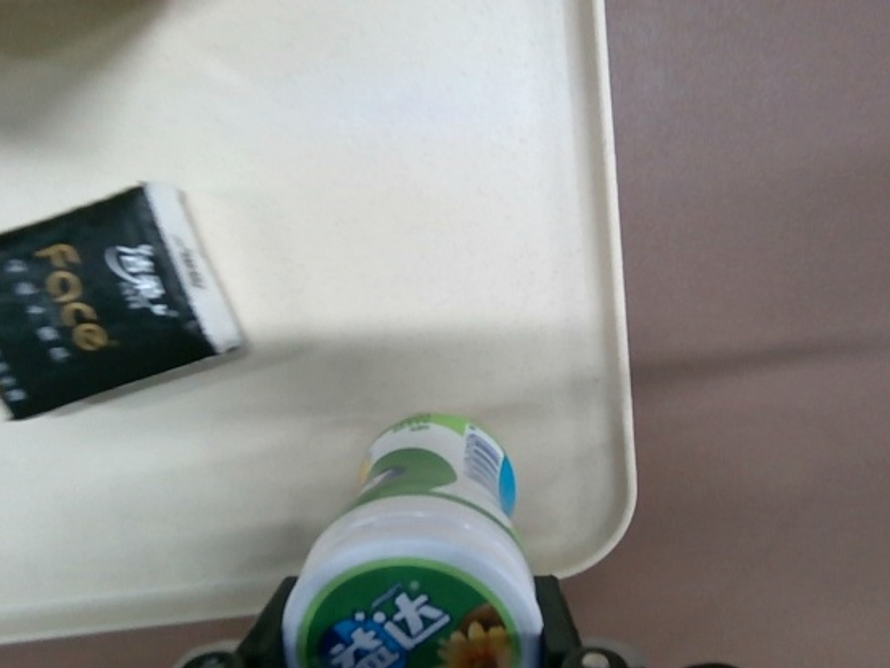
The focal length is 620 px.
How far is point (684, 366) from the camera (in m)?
0.218
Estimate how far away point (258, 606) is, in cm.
24.0
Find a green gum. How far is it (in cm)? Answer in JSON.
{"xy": [416, 636], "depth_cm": 12.6}
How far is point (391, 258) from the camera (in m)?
0.206
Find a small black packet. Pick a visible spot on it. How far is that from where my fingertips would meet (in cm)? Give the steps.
Where the fingertips would meet: pixel (425, 600), depth ≈ 15.5 cm
Small black packet: pixel (87, 321), depth ≈ 18.2 cm
Ahead = object depth − fingertip depth = 18.2 − 15.5 = 2.7 cm
Right of the fingertips ≈ -10.2 cm
Down from the fingertips ≈ -7.3 cm
Total distance = √(ahead² + right² + down²) = √(2.7² + (-10.2)² + (-7.3)²) = 12.8 cm
